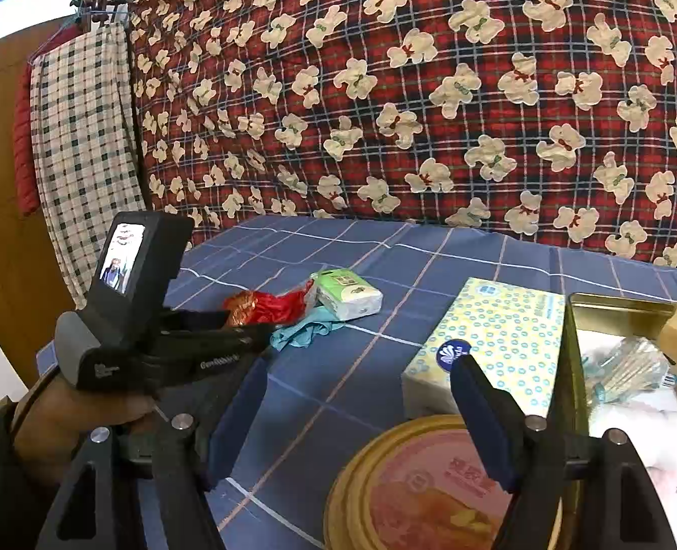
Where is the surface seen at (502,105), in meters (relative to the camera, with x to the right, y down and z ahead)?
(0.220, -0.234, 0.335)

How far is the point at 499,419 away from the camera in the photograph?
0.069 meters

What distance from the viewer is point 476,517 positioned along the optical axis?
90mm

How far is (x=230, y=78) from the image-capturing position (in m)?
0.535

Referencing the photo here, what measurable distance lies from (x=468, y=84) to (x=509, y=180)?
0.154 m

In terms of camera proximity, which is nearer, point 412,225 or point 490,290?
point 490,290

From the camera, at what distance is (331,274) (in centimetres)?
33.8

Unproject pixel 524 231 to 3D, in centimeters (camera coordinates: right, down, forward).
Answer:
(29.5, -7.0, 42.5)

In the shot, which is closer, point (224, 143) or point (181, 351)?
point (181, 351)

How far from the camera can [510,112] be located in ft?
1.101

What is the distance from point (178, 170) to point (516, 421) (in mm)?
966

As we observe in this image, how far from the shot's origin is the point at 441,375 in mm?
170

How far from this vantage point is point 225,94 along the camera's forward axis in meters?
0.560

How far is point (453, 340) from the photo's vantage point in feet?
0.628

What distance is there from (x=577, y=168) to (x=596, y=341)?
26.7 centimetres

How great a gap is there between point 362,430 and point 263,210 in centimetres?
61.9

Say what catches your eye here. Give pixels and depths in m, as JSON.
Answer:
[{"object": "open gold tin", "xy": [573, 364], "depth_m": 0.154}, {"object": "round gold tin lid", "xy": [435, 500], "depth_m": 0.103}, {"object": "dotted tissue box", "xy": [500, 338], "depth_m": 0.181}]

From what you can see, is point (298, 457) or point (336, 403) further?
point (336, 403)
